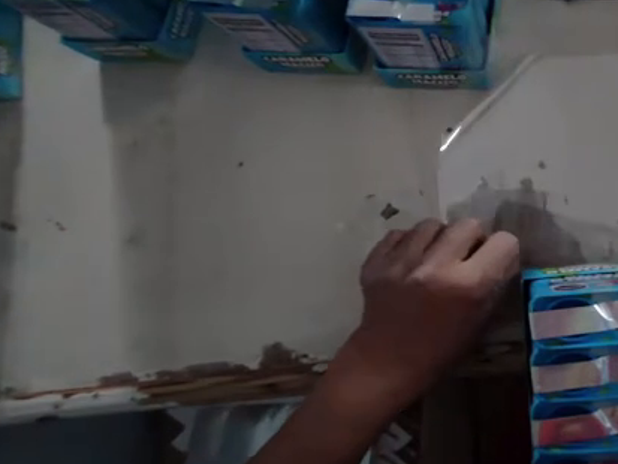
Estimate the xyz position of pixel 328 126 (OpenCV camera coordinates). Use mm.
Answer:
(15, -117, 432)

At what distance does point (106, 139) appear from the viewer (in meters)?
0.516

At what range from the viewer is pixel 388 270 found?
0.271 metres

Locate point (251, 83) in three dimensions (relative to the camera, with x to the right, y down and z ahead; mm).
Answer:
(-46, -170, 469)

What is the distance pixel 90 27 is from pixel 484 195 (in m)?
0.359

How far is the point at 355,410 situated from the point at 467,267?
0.422 feet

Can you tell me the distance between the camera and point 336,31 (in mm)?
377

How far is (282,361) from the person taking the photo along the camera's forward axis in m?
0.403

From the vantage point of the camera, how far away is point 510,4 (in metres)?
0.377

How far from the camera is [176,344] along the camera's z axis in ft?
1.472

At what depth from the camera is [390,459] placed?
68.0cm

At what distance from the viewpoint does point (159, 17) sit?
466 millimetres

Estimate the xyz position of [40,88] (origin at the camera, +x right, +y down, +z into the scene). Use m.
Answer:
(-0.214, -0.168, 0.551)

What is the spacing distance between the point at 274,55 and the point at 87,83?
183 millimetres

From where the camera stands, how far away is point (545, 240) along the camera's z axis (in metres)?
0.318
